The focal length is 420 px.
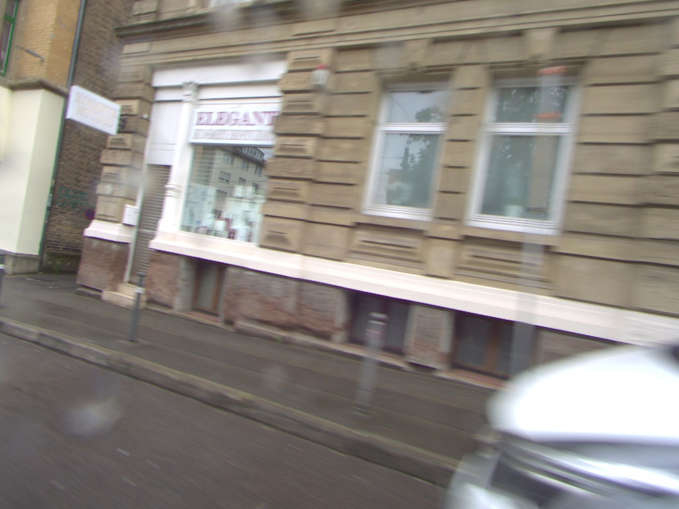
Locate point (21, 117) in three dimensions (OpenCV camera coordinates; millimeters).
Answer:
(-8201, -3384, 10924)

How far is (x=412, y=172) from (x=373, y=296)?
1.93 metres

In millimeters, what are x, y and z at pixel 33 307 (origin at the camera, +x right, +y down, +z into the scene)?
(-5236, 881, 7164)

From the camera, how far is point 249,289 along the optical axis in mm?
6898

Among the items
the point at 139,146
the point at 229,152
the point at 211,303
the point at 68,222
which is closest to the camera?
the point at 211,303

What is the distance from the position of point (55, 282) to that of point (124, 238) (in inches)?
133

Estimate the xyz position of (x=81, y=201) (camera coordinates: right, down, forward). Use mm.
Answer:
(-7185, -1409, 11757)

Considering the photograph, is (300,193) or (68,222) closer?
(300,193)

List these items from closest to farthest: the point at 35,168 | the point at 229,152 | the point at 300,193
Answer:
1. the point at 300,193
2. the point at 229,152
3. the point at 35,168

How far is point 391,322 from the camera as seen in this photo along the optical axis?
6.37m

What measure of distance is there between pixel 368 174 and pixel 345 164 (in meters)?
0.38

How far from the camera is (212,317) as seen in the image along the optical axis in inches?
307

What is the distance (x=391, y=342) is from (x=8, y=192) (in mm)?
10850

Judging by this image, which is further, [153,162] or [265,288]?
[153,162]

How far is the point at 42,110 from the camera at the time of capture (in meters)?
10.6

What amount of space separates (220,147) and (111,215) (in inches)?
104

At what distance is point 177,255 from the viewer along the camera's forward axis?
26.0 feet

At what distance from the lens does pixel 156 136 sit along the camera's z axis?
8.87 meters

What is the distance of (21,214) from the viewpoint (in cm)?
1051

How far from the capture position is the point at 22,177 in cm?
1061

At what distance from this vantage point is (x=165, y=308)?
7958 mm

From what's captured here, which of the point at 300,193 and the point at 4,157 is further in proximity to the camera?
the point at 4,157

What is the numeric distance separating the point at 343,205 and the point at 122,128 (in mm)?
5456
